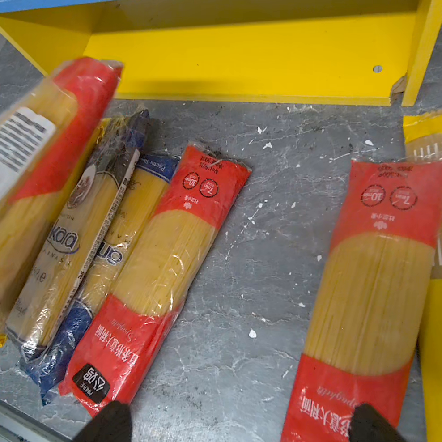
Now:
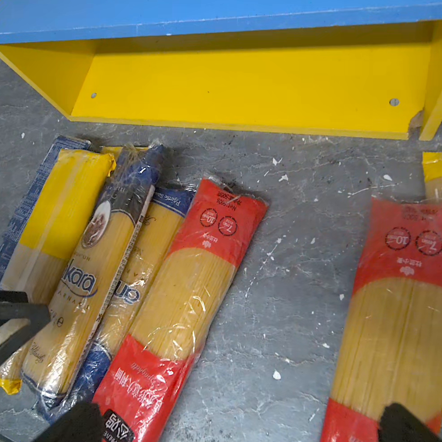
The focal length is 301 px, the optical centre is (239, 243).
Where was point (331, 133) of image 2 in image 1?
[315, 101]
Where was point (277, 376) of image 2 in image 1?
[253, 334]
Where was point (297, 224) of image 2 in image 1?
[279, 189]
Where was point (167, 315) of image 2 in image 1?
[146, 273]
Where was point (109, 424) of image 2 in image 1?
[87, 377]
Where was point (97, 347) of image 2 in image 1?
[79, 305]
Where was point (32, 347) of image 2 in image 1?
[16, 302]
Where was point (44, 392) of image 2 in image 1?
[25, 343]
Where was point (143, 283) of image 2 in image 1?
[126, 245]
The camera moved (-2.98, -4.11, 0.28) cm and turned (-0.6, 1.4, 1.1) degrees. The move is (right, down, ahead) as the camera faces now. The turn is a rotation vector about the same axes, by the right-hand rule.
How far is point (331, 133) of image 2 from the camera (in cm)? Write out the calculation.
Same point in image 1: (315, 101)
Lens distortion: small, but non-square pixels can throw off triangulation
Estimated depth ≈ 35.0 cm
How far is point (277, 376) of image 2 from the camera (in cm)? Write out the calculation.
Same point in image 1: (253, 334)
Lens distortion: small, but non-square pixels can throw off triangulation
Estimated depth ≈ 29.6 cm
